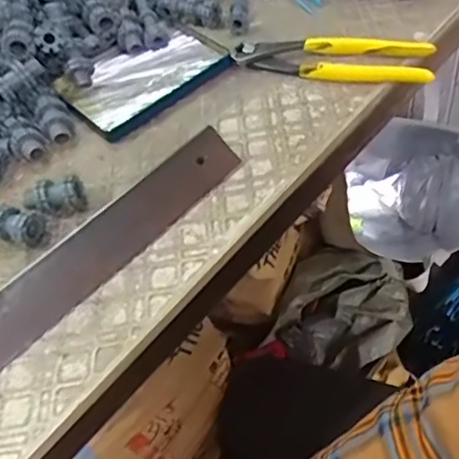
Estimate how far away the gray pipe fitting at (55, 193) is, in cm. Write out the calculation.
Opposite edges: (23, 203), (85, 192)
Real size ≈ 4.4 cm
Size in pixels = √((85 - 23)² + (203 - 192)²) = 63 px
Focal length ≈ 560 px
Distance = focal length · real size / size in pixels = 560 · 4.4 / 63 = 39.1 cm
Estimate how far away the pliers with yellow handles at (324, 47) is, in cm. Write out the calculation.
Opposite edges: (183, 33), (436, 49)
Real size ≈ 21.4 cm
Size in pixels = √((436 - 183)² + (49 - 33)²) = 254 px
Distance = focal length · real size / size in pixels = 560 · 21.4 / 254 = 47.2 cm
